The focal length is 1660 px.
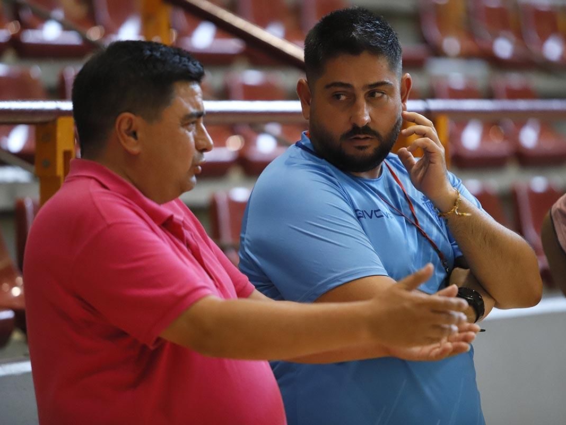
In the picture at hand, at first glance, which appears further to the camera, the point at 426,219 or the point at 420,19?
the point at 420,19

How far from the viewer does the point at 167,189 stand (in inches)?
96.9

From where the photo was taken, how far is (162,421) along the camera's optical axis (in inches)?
90.2

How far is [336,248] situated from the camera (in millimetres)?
2926

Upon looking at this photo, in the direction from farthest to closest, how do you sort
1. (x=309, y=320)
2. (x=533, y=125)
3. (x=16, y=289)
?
(x=533, y=125)
(x=16, y=289)
(x=309, y=320)

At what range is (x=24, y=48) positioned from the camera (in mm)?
8096

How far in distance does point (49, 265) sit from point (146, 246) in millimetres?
155

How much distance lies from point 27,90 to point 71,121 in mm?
3581

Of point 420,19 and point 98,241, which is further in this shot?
point 420,19

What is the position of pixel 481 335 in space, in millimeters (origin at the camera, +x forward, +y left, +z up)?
(5151, -615, -381)

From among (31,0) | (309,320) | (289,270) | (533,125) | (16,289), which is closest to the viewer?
(309,320)

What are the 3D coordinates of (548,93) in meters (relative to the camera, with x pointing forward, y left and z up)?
(12.78, -2.04, 0.91)

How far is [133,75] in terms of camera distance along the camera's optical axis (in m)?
2.38

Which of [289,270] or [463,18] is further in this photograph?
[463,18]

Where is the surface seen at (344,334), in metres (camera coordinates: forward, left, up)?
(2.16, -0.08, -0.16)

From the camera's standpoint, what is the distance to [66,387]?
232 cm

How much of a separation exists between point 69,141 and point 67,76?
12.9 ft

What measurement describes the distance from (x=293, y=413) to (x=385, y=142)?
57 centimetres

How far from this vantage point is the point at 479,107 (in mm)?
5429

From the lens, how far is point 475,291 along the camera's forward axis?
10.8ft

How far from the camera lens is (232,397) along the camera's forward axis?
240 centimetres

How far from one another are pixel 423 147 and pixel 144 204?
3.25 ft

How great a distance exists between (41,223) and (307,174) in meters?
0.93
